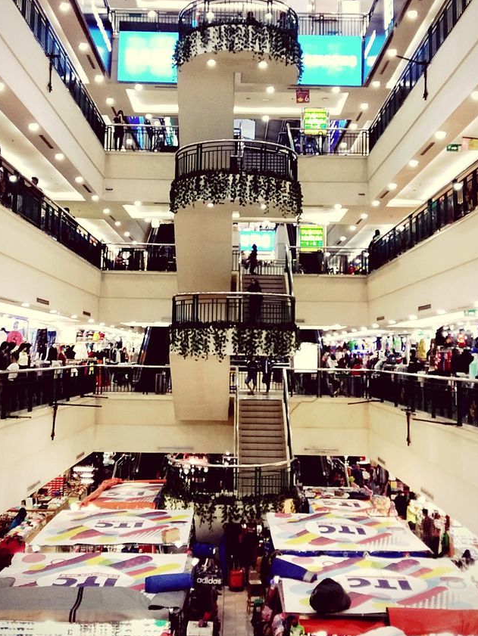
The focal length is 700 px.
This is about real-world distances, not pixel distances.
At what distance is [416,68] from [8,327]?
13.4 metres

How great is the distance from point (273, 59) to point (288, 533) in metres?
9.89

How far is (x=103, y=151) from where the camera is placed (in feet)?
74.2

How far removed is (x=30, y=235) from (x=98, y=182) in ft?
21.0

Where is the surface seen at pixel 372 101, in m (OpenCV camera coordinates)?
(4.55, -7.39, 23.28)

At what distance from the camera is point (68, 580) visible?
10.4 meters

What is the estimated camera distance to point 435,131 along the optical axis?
50.0ft

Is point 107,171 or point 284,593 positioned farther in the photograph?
point 107,171

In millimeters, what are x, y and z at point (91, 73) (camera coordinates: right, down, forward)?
(-4772, -7903, 21975)

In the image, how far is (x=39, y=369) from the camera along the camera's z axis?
44.8ft

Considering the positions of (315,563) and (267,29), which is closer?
(315,563)

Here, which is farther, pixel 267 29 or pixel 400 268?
pixel 400 268

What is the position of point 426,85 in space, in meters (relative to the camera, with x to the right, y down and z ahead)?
(4.38, -5.43, 15.87)

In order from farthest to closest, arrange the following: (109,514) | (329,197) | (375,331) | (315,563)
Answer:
(375,331) → (329,197) → (109,514) → (315,563)

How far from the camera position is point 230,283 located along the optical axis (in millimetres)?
17997

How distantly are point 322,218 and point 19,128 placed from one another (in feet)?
39.2

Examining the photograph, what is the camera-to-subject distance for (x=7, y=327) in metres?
20.2

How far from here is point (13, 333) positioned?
19288 mm

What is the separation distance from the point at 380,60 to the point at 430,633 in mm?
16243

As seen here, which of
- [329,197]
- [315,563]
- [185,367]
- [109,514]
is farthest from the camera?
[329,197]

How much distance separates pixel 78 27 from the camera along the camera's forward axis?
19135 mm

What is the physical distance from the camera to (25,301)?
52.4ft

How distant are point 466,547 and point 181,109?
1256 cm
